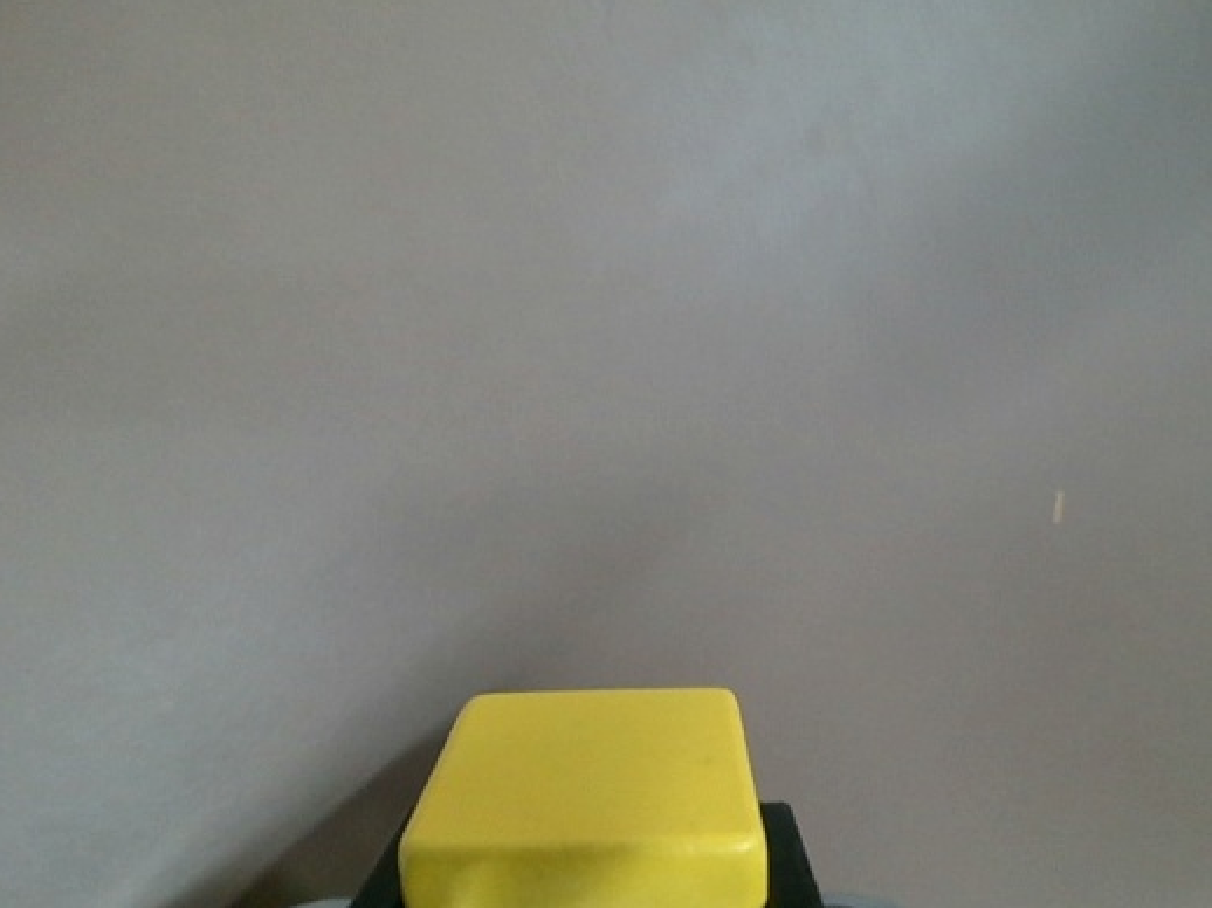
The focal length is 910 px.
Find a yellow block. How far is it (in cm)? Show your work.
Location: (583, 853)
Edges: (403, 882), (766, 882)
Size in the image = 766 − 403 = 363 px
Real size ≈ 4.8 cm
Depth = focal length × real size ÷ size in the image = 910 × 4.8 ÷ 363 = 12.0 cm
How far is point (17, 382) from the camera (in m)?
0.40
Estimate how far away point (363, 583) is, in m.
0.42
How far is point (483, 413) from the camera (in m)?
0.41
